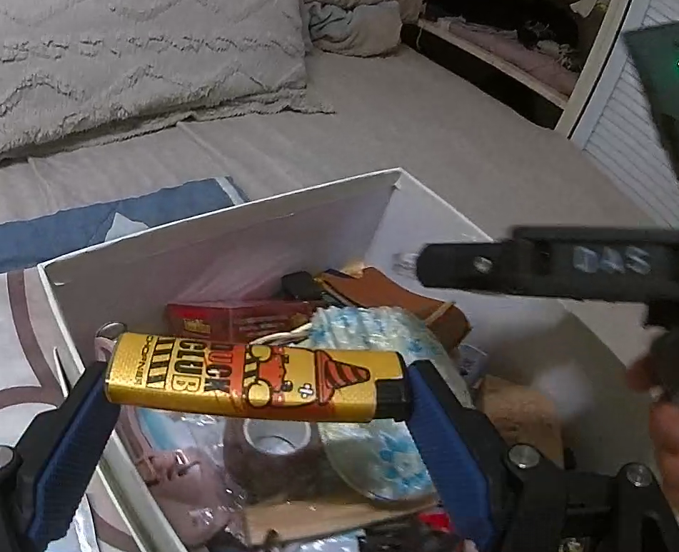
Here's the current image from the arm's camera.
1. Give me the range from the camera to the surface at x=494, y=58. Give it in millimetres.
around 979mm
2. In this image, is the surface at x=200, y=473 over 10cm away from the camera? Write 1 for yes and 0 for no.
1
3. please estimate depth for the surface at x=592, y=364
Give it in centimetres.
around 25.8cm
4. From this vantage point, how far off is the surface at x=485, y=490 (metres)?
around 0.069m
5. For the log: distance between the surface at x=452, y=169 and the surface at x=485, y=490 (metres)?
around 0.613m
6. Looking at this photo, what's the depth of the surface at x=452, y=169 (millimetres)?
around 632mm
